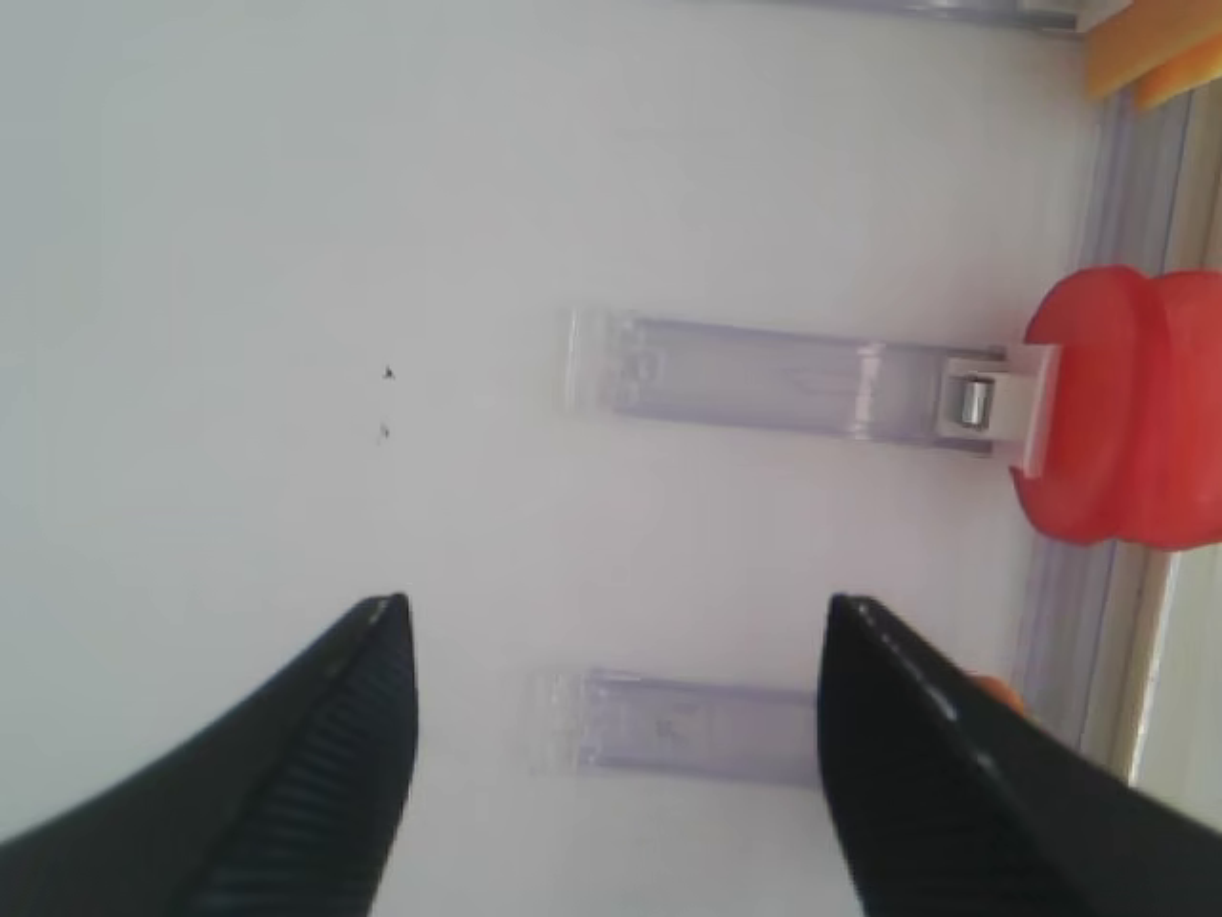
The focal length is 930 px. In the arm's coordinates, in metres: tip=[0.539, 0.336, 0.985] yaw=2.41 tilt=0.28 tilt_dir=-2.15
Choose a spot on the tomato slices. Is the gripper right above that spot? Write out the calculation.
Tomato slices: at (1129, 409)
Spot straight below the gripper: (635, 442)
Gap right in the picture ≈ 0.126 m
Gap up in the picture ≈ 0.017 m
Picture right, in the arm's axes = (cos(yaw), sin(yaw)) = (cos(2.41), sin(2.41)) = (-0.744, 0.668)
Picture up, in the arm's axes = (-sin(yaw), cos(yaw)) = (-0.668, -0.744)
Move = gap right × picture right + gap up × picture up = 0.126 × (-0.744, 0.668) + 0.017 × (-0.668, -0.744) = (-0.105, 0.072) m
New position = tip + move = (0.539, 0.336) + (-0.105, 0.072) = (0.434, 0.408) m
Distance to move = √((-0.105)² + 0.072²) = 0.127 m
Lined up (within 0.02 m)? 0.127 ≥ 0.02, so no
